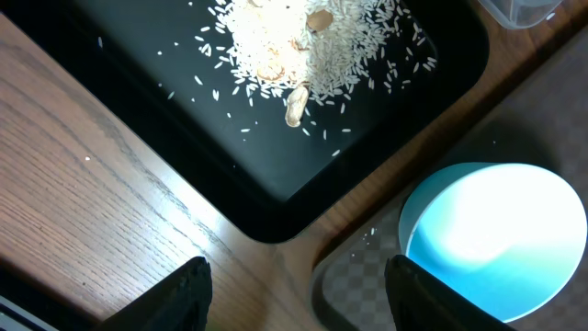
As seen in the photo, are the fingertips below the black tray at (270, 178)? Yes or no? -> Yes
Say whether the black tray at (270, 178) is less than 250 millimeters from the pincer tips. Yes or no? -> Yes
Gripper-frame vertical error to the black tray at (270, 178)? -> Down by 35 millimeters
